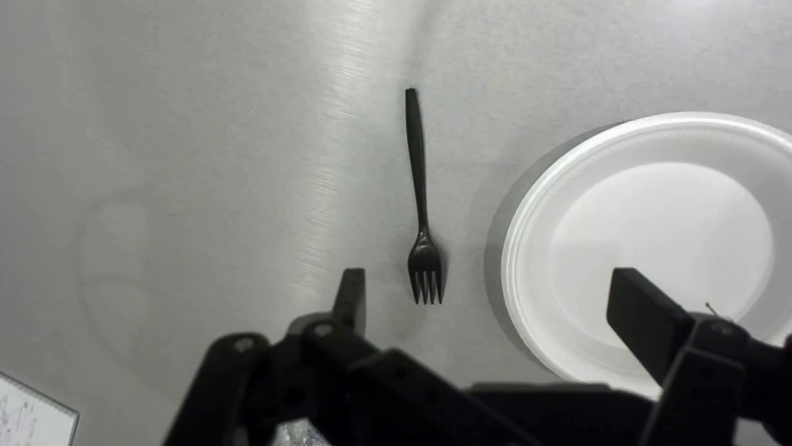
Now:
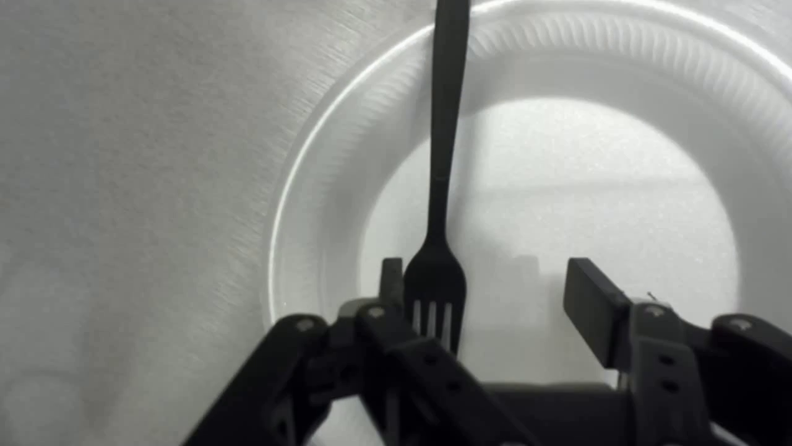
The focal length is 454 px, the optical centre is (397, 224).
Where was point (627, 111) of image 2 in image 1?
[694, 164]
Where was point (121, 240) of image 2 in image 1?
[403, 285]
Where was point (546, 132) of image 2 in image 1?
[648, 183]
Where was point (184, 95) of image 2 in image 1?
[429, 202]
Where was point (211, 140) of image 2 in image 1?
[449, 223]
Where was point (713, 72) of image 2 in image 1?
[741, 146]
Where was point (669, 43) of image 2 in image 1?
[715, 135]
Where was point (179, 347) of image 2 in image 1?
[447, 335]
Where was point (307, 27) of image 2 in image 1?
[496, 153]
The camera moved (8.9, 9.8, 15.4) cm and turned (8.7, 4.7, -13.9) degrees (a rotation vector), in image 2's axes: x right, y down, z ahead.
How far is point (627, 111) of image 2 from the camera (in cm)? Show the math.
In image 1: (694, 164)
Lens distortion: small
Corrected for the turn = (694, 164) rotated by (-8.7, -4.7, 13.9) degrees = (642, 299)
Parallax in y = 299 - 111 = 188 px
Pixels from centre = 299 - 224 = 75 px
Depth = (focal length * move down - pixels from centre * move ahead) / parallax = (454 * 9.8 - 75 * 15.4) / 188 = (4449.2 - 1155) / 188 = 3294.2 / 188 = 17.5 cm
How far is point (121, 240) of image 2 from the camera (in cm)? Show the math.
In image 1: (403, 285)
Lens distortion: small
Corrected for the turn = (403, 285) rotated by (-8.7, -4.7, 13.9) degrees = (342, 352)
Parallax in x = 342 - 121 = 221 px
Pixels from centre = 342 - 397 = -55 px
Depth = (focal length * move right - pixels from centre * move ahead) / parallax = (454 * 8.9 - (-55) * 15.4) / 221 = (4040.6 - (-847)) / 221 = 4887.6 / 221 = 22.1 cm
